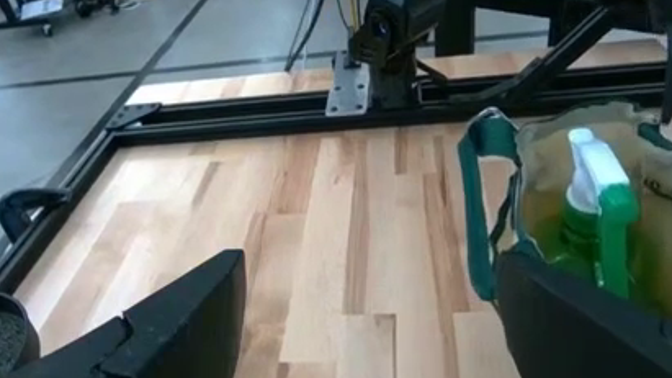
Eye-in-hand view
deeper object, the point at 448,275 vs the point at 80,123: The point at 80,123
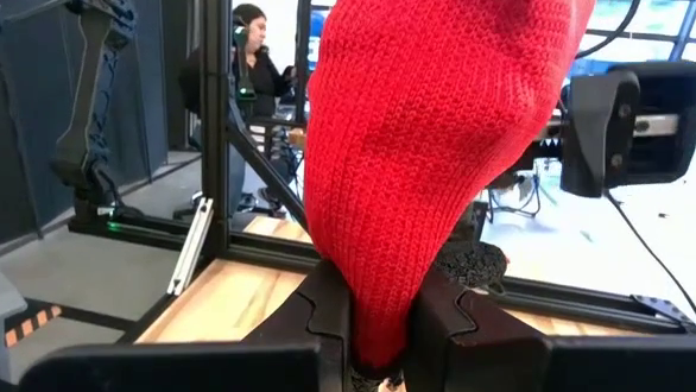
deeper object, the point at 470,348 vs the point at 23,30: The point at 23,30
